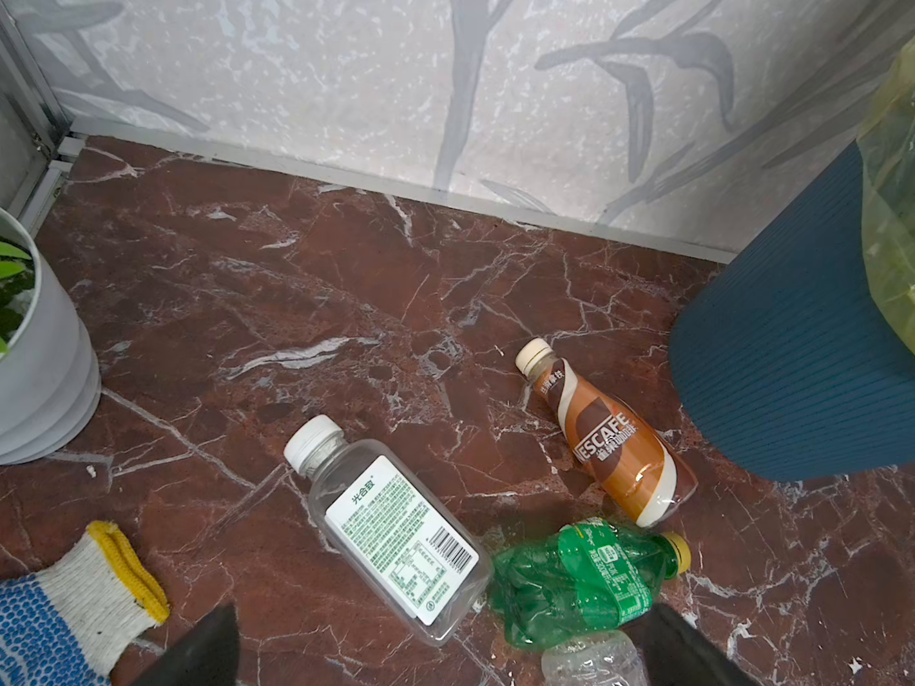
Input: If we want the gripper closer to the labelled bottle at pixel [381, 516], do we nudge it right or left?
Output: Left
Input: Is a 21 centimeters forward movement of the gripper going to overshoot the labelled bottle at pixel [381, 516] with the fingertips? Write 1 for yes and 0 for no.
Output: 1
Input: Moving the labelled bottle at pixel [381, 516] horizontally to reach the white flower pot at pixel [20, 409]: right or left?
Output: Left
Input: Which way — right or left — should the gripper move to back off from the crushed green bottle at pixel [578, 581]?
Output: Left
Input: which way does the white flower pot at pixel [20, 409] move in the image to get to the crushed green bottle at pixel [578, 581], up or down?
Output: Down
